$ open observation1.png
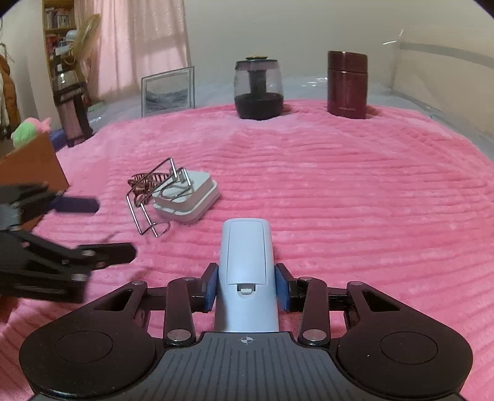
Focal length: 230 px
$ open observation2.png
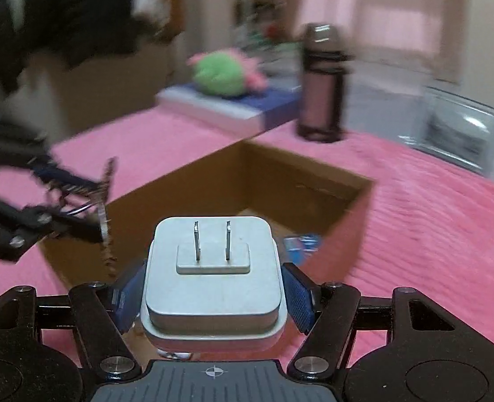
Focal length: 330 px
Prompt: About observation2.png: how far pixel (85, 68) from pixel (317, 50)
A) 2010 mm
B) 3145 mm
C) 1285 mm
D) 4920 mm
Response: C) 1285 mm

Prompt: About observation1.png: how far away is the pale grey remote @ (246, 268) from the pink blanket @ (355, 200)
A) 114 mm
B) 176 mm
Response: B) 176 mm

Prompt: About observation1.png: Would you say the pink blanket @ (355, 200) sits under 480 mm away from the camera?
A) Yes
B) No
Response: A) Yes

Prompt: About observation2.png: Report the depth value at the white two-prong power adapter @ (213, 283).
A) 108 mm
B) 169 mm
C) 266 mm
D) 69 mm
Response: A) 108 mm

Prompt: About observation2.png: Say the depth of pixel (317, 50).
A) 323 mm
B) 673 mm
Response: B) 673 mm

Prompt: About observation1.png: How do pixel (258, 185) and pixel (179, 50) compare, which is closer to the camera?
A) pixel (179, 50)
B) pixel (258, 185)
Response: B) pixel (258, 185)

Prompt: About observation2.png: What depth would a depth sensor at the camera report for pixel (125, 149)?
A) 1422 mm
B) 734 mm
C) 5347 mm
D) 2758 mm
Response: B) 734 mm

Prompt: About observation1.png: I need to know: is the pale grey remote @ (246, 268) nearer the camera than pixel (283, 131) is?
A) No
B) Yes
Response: B) Yes

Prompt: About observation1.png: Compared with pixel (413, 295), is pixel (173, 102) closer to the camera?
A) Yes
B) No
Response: B) No

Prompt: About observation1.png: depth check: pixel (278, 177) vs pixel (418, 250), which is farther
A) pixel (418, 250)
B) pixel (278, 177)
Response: B) pixel (278, 177)

